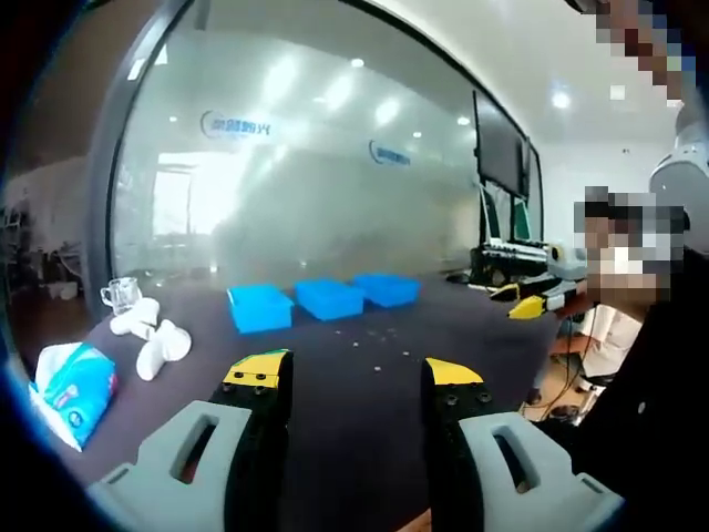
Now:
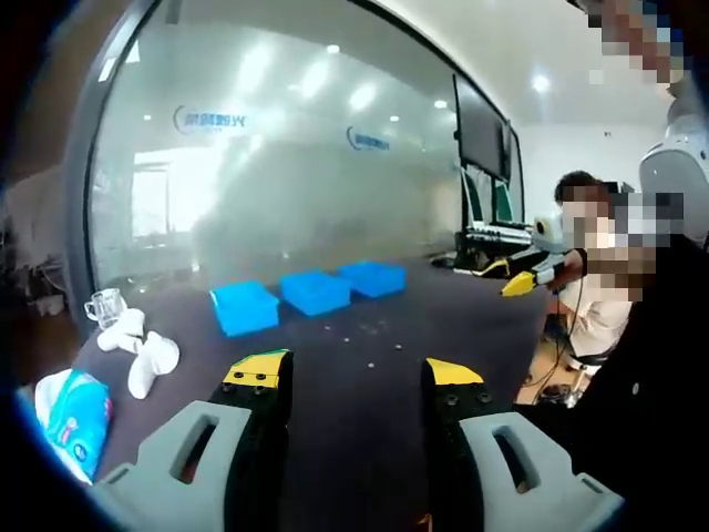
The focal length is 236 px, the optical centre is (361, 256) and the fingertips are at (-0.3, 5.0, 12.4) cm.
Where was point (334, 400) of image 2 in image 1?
[337, 398]
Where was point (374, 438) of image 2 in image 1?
[376, 439]
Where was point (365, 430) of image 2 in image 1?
[364, 429]
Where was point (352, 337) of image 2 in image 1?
[361, 342]
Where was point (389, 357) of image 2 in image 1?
[395, 362]
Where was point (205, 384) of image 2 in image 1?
[213, 376]
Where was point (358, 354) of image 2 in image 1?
[365, 358]
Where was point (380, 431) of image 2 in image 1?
[379, 431]
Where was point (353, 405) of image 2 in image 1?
[356, 404]
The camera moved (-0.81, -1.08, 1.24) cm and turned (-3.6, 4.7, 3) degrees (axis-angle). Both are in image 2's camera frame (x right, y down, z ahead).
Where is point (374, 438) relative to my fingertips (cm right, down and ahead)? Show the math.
Match in image 1: (376, 439)
Lens distortion: too large to triangulate
Estimated depth ≈ 17.2 cm
Right of the camera ≈ 1.3 cm
Down from the camera ≈ 17.0 cm
From the fingertips = (right, down, depth) − fingertips = (1.3, 17.0, 17.2) − (-0.3, 5.0, 12.4) = (1.6, 12.0, 4.8) cm
If I closed now, would that point be between the fingertips? no
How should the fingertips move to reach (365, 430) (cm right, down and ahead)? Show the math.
Match in image 1: (364, 429)
Lens distortion: too large to triangulate
Estimated depth ≈ 18.2 cm
Right of the camera ≈ 0.3 cm
Down from the camera ≈ 16.8 cm
From the fingertips = (right, down, depth) − fingertips = (0.3, 16.8, 18.2) − (-0.3, 5.0, 12.4) = (0.6, 11.8, 5.8) cm
If I closed now, would that point be between the fingertips? no
